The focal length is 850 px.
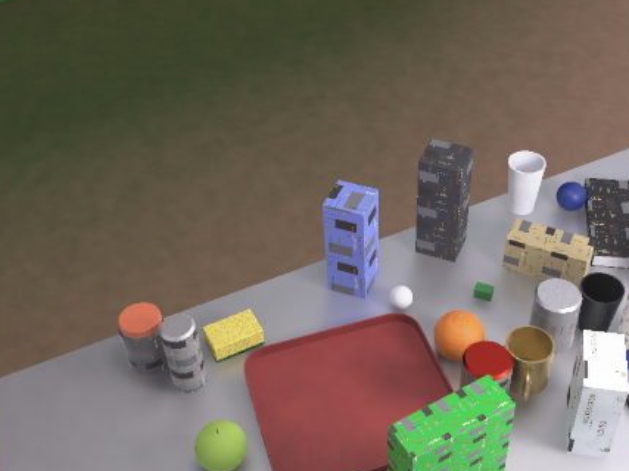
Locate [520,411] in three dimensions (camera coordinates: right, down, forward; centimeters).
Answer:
(31.6, 27.0, 128.4)

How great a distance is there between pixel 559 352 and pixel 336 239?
405mm

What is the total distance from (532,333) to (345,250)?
332 mm

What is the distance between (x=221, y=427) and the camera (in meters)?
1.217

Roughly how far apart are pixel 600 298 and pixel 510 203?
11.62 inches

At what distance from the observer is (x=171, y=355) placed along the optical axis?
1.287m

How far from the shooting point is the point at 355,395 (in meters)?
1.323

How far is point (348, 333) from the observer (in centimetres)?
141.7

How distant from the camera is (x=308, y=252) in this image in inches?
114.78

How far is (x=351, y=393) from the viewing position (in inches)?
52.18

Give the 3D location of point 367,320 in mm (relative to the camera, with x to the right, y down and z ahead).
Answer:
(89, 141, 1411)

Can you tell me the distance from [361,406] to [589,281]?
1.403 feet

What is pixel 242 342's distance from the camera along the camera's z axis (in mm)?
1386

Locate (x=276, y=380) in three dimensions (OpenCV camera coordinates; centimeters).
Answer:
(-6.0, 23.1, 135.4)

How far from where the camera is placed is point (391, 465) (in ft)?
3.515

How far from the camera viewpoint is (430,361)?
4.470ft
